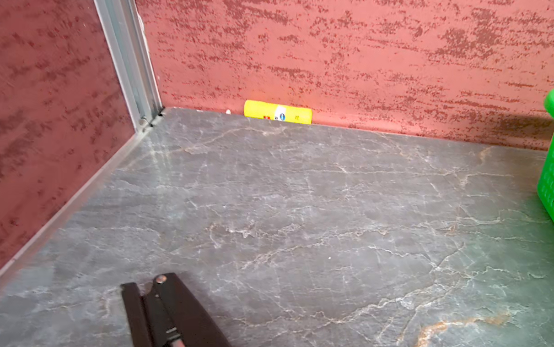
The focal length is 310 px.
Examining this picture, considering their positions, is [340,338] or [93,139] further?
[93,139]

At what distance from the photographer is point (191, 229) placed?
0.283m

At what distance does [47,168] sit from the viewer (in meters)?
0.360

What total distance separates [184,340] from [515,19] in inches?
17.89

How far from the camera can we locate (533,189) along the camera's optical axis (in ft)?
1.049

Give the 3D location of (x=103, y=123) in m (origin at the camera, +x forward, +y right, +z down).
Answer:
(0.437, -0.221, -0.058)

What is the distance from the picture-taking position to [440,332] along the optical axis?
0.655 feet

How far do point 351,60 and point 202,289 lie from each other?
12.74 inches

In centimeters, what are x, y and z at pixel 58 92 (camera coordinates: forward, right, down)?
(36.8, -22.9, -7.8)

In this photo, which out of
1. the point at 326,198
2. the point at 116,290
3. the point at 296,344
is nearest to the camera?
the point at 296,344

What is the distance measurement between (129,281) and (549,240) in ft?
1.219

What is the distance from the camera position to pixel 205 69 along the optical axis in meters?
0.466

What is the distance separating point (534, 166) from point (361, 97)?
0.775 ft

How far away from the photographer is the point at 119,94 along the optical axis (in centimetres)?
46.2

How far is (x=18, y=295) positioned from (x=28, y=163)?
148 mm

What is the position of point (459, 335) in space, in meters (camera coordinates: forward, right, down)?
(0.197, 0.131, 0.108)

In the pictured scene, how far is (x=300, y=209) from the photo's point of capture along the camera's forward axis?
30.1cm

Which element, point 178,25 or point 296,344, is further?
point 178,25

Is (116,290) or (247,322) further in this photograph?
(116,290)

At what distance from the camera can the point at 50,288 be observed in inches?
9.47

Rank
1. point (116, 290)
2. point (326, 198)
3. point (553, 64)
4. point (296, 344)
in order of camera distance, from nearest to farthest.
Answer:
point (296, 344) → point (116, 290) → point (326, 198) → point (553, 64)

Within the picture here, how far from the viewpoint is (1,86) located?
0.309 meters

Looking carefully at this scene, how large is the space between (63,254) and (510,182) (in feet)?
1.477
